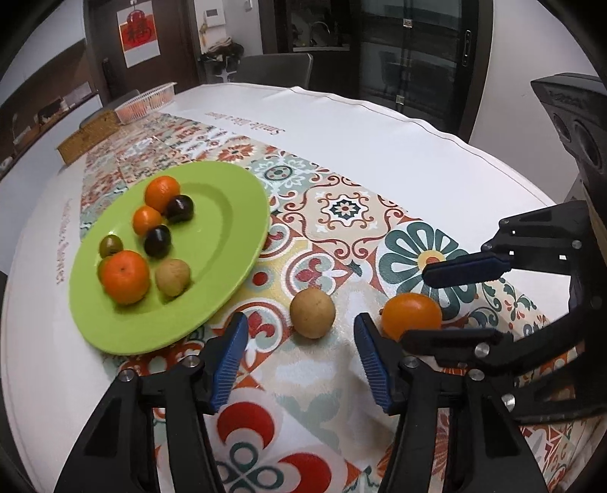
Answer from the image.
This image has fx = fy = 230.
Question: how far is it the green plate at (228, 243) to the loose tan round fruit at (312, 312)
(in m)
Answer: 0.088 meters

Question: Taking the loose orange at (412, 316) as the closer one, how much farther is the green plate at (228, 243) in m?
Answer: 0.056 meters

Question: Is the gap between the camera and the loose tan round fruit at (312, 312) smaller than 0.093 meters?
Answer: no

Question: Camera distance of pixel (118, 206) in m?
Answer: 0.210 meters

Question: Could you tell me how far apart pixel (415, 176) and the loose orange at (412, 316) really are in m?
Answer: 0.196 meters

Question: Checking: how far is pixel (272, 149) from my camera right now in m?
Answer: 0.284 meters

Question: What's the range from the camera to pixel (415, 176) in m?
Answer: 0.243 meters

Question: Can you tell how far pixel (450, 132) is from the camera in m?
Answer: 0.921 meters

